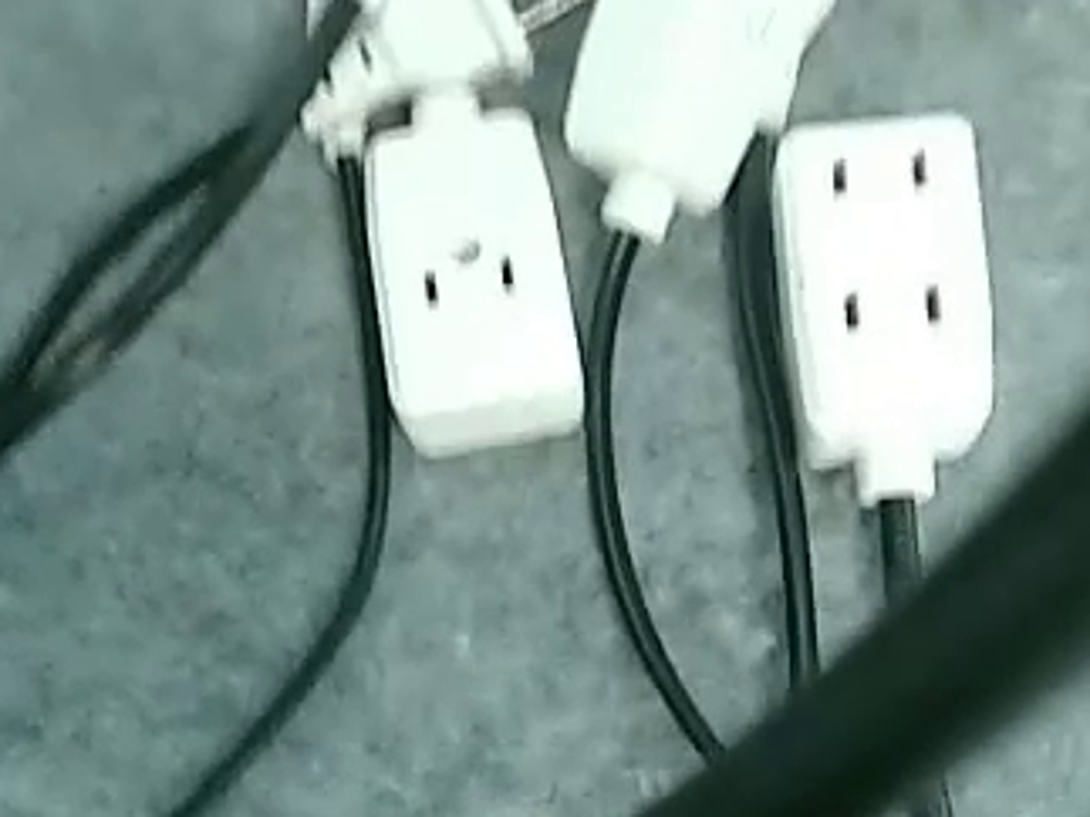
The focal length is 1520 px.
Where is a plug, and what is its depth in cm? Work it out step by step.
Position in the image: (879, 197)
Edge pixels: (869, 123), (905, 496)
Span in the image = √((905 − 869)² + (496 − 123)²) = 375 px
Physical span ≈ 5.8 cm
Distance = focal length × physical span ÷ span in the image = 1520 × 5.8 ÷ 375 = 23.5 cm
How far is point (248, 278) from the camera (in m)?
0.26
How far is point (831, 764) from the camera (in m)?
0.06
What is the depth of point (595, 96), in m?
0.24
